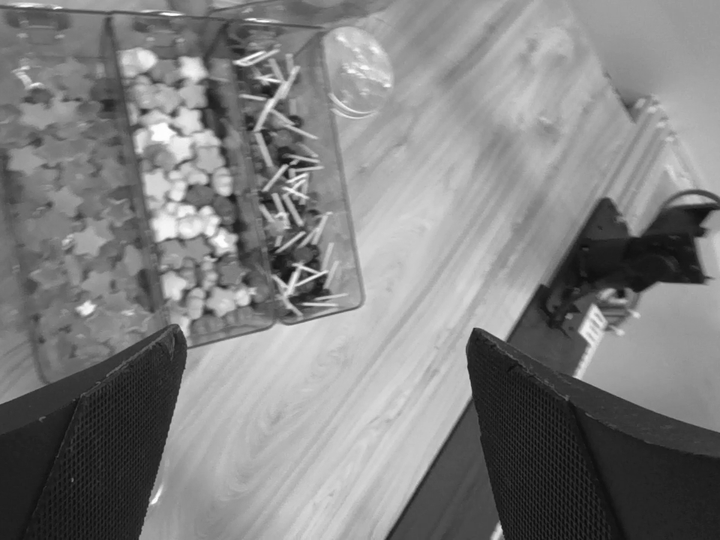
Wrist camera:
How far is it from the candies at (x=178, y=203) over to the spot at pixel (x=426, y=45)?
About 12.9 inches.
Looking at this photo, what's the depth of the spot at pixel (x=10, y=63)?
Its depth is about 12.2 inches.
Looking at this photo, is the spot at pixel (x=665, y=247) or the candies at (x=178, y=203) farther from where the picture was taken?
The farther one is the spot at pixel (x=665, y=247).
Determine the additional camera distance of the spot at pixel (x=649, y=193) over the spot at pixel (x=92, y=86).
It's 15.7 inches deeper.
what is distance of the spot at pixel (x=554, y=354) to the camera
The spot at pixel (x=554, y=354) sits about 24.1 inches away.
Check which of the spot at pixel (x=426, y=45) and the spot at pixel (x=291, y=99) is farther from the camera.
The spot at pixel (x=426, y=45) is more distant.
